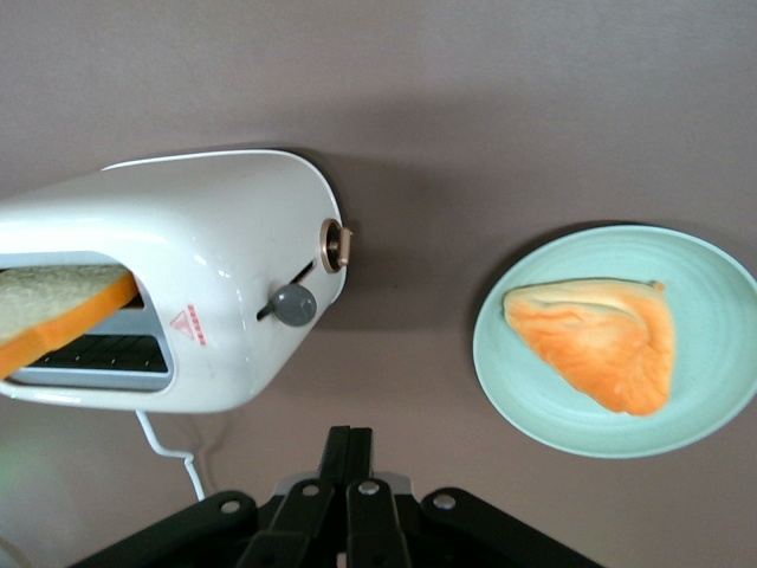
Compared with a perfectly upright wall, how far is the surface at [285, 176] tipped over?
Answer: ~3°
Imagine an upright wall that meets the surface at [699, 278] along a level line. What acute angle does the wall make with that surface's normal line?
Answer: ~12°
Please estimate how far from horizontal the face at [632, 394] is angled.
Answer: ~25°
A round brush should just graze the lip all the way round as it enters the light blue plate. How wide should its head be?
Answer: ~7.5 in
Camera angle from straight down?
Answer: ~28°
